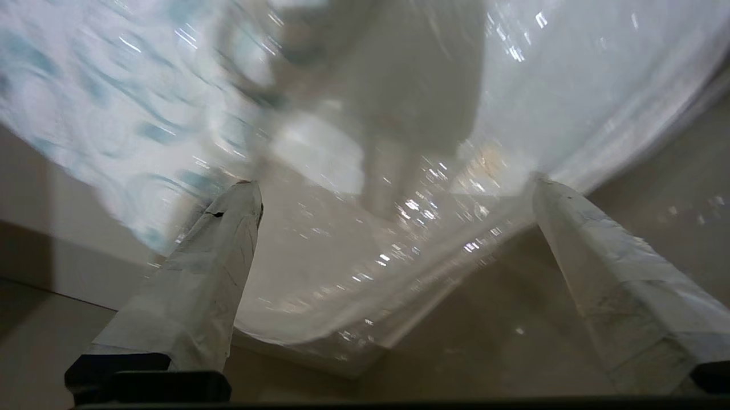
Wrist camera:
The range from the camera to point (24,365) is 23.2 cm.
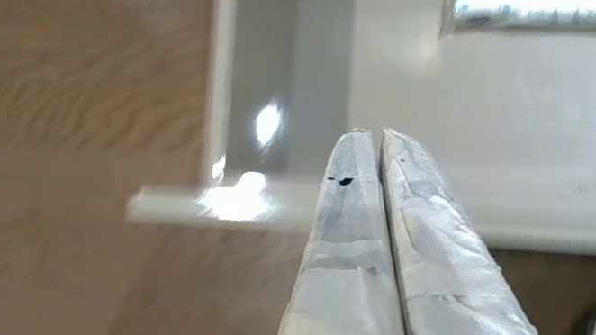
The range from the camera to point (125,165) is 118.2 cm.
